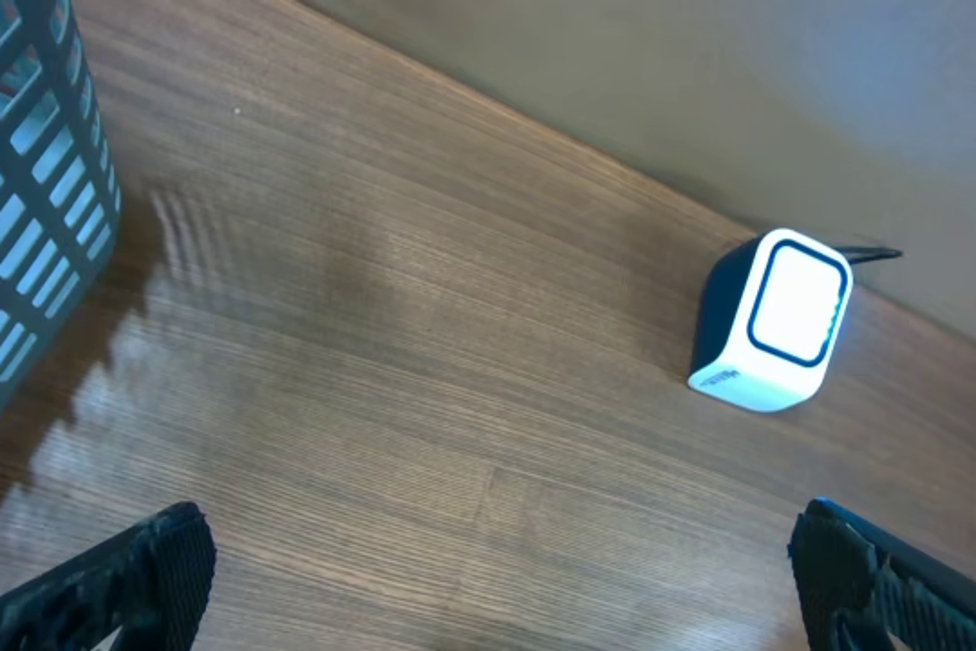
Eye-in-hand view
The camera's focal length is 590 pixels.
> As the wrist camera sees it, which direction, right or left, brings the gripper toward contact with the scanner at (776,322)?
right
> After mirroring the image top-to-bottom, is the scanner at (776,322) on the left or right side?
right
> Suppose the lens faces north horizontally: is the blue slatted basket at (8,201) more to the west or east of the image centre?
west
